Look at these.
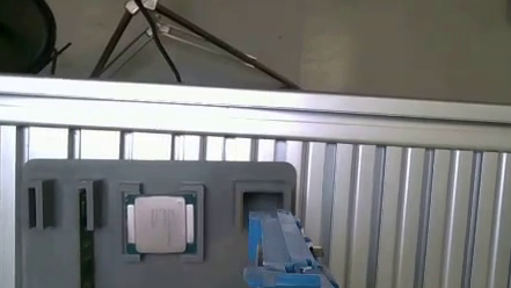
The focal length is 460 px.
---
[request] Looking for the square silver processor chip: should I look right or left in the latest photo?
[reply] left
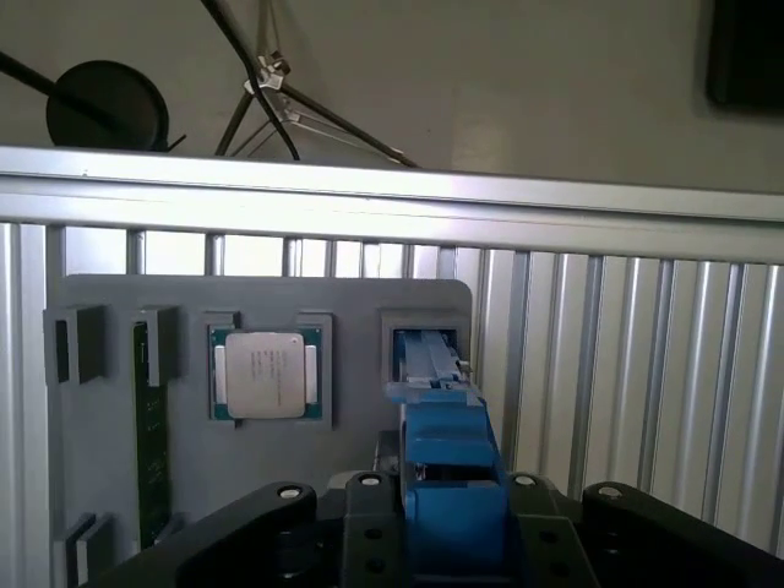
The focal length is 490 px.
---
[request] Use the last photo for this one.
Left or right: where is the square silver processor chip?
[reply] left
